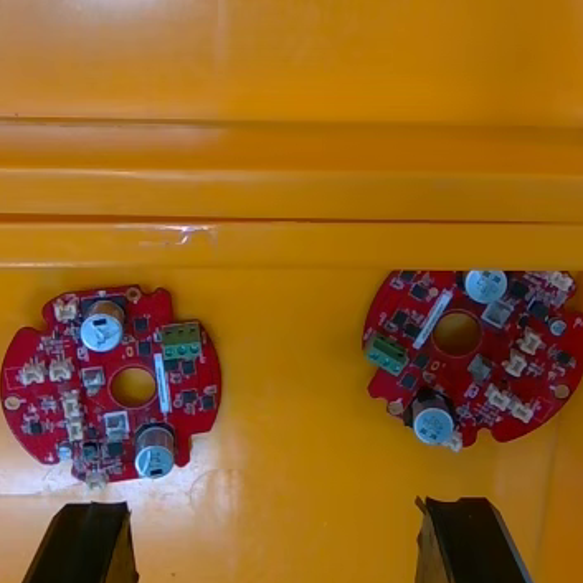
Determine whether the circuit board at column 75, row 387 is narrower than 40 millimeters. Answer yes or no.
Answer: no
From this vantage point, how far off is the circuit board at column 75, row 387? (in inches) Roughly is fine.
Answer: 11 inches
